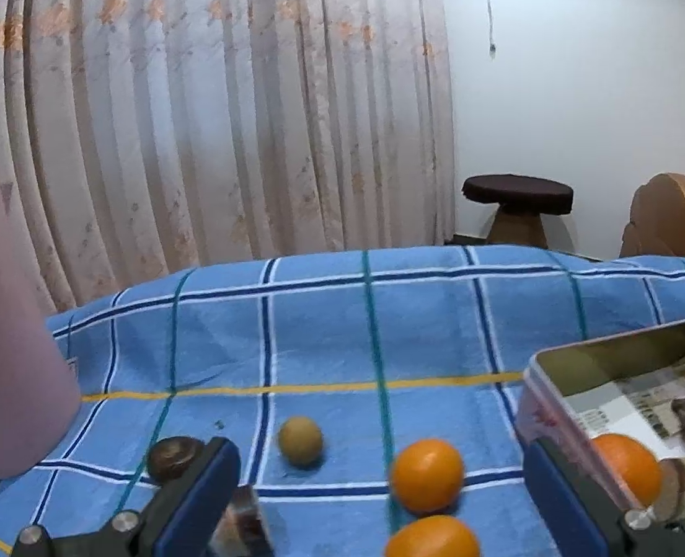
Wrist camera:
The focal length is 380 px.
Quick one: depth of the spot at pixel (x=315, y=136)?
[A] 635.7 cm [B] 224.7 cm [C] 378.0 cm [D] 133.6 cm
D

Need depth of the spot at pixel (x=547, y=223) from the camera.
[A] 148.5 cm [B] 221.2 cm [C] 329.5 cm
B

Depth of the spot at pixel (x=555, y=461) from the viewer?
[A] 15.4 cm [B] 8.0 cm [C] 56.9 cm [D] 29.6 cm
B

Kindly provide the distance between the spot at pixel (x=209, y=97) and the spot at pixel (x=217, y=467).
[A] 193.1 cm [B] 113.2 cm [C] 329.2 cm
B

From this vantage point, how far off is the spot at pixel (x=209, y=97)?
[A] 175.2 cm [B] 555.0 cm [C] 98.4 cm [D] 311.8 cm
C

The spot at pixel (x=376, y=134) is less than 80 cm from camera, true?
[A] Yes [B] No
B

